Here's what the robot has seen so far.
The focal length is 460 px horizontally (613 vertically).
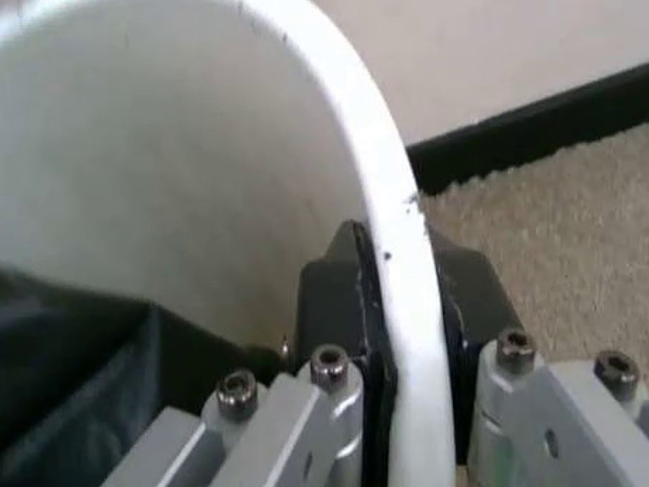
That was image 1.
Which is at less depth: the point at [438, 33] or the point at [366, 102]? point at [366, 102]
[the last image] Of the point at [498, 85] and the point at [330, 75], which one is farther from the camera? point at [498, 85]
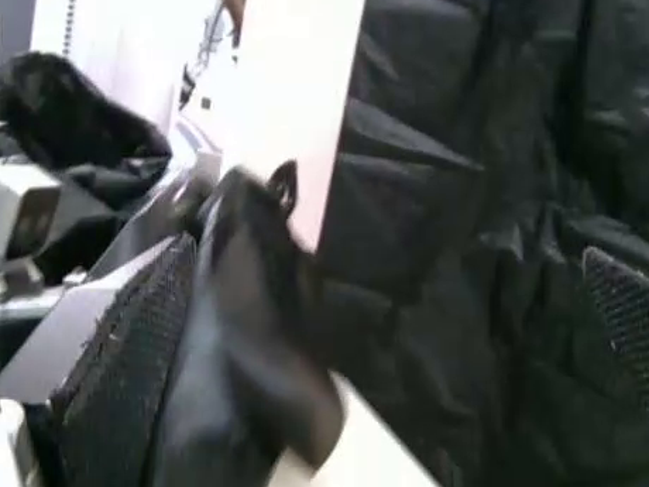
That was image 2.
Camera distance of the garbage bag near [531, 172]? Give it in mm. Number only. 355
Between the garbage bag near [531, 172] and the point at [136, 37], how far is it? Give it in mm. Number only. 1242
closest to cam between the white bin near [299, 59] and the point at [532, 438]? point at [532, 438]
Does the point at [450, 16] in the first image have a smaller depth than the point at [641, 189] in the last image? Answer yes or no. no
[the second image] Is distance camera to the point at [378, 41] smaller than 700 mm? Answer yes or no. yes
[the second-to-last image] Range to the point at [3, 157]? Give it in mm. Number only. 192
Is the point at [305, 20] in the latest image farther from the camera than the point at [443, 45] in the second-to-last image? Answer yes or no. yes
